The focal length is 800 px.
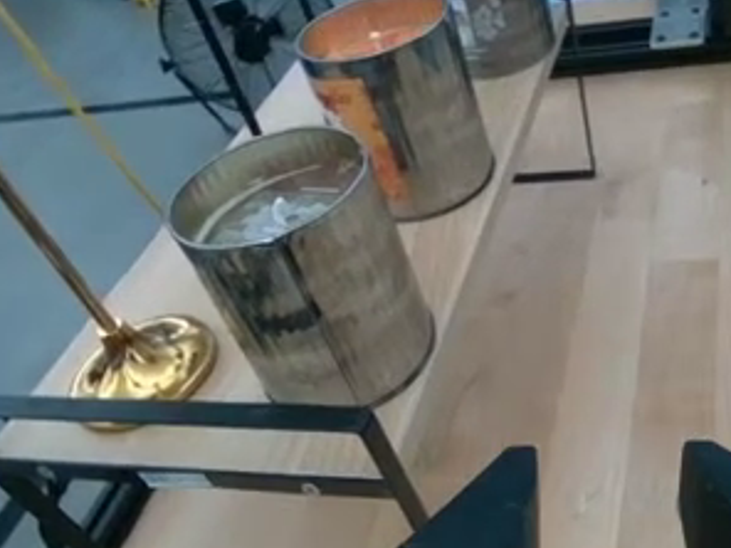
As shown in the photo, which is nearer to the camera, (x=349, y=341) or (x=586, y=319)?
(x=349, y=341)

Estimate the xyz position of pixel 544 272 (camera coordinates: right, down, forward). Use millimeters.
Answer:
(130, -1, 571)

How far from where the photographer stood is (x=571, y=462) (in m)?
0.439

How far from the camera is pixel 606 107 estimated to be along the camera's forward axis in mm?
714

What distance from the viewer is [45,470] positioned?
36.5 cm

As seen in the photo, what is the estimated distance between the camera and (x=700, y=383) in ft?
1.468

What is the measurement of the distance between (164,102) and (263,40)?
0.793 meters

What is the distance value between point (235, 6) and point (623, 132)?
6.996ft

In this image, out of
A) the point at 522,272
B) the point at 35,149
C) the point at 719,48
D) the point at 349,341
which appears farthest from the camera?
the point at 35,149

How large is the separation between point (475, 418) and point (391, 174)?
6.96 inches

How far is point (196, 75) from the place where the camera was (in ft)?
9.122

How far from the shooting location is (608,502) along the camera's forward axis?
411 mm

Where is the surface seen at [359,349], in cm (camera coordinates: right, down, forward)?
(-0.1, 2.8, 30.3)

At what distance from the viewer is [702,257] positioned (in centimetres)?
52.6

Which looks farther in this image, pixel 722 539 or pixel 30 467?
pixel 30 467

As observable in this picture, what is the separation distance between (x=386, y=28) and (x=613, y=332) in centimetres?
24.0

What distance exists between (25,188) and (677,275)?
9.795ft

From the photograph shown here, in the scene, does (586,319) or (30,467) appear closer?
(30,467)

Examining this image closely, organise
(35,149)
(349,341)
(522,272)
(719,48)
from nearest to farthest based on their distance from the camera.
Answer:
1. (349,341)
2. (522,272)
3. (719,48)
4. (35,149)

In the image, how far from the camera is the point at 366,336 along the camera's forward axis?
0.987 ft

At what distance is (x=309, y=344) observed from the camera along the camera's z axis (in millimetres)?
298

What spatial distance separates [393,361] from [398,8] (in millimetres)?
181

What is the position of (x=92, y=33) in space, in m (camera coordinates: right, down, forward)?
(-1.240, -1.120, 4.156)
